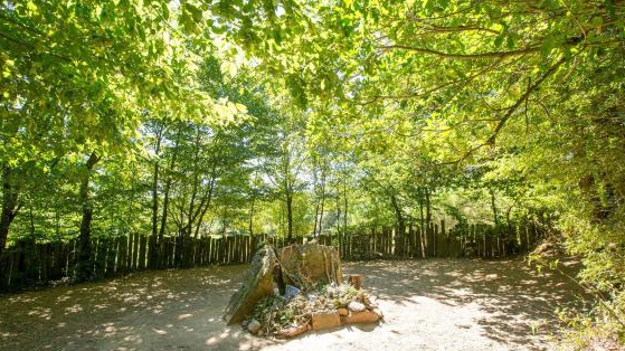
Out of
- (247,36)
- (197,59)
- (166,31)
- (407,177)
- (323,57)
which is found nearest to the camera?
(247,36)

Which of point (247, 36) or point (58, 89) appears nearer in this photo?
point (247, 36)

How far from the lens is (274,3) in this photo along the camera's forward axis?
2143 millimetres

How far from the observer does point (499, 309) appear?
556 cm

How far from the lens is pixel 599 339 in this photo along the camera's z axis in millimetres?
3537

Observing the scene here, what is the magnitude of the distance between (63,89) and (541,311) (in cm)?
661

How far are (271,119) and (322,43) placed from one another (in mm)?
8235

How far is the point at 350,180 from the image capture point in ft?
41.0

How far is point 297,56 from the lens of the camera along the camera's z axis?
2.98 metres

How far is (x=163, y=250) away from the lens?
31.1 feet

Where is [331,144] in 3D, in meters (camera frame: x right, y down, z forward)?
(0.23, -0.38, 4.36)

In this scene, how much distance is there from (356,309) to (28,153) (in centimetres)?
490

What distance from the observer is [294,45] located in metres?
2.85

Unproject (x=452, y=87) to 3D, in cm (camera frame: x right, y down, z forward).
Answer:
(138, -87, 351)

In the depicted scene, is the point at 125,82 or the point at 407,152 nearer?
the point at 125,82

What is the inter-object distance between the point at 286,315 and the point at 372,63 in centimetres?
348

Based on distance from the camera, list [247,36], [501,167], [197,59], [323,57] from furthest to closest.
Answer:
[501,167], [197,59], [323,57], [247,36]

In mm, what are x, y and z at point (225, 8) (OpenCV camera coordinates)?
(-494, -947, 2009)

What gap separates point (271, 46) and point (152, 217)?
9235mm

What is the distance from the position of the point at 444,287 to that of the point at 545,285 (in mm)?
1797

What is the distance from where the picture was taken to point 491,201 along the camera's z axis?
11.5 metres

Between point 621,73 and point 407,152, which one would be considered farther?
point 407,152

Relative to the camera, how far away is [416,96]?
3.44m
